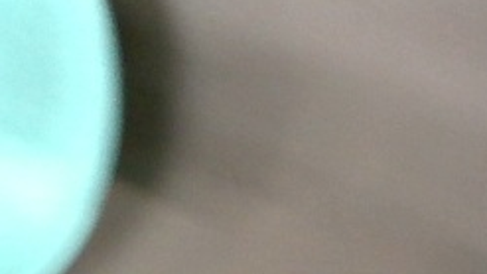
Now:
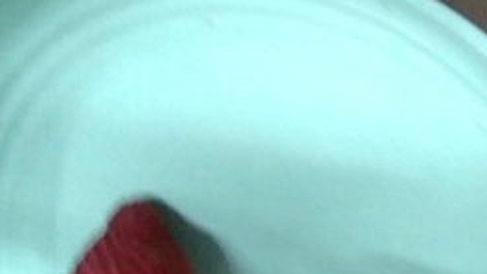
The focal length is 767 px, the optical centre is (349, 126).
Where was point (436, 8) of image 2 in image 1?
out of view
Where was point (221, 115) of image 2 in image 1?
out of view
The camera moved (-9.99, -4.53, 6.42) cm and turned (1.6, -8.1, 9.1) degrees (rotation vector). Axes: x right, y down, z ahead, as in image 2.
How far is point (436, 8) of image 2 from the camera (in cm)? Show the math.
In image 1: out of view, so can't triangulate
Estimated depth ≈ 14.4 cm
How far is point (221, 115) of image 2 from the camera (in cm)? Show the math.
In image 1: out of view, so can't triangulate
Estimated depth ≈ 18.7 cm
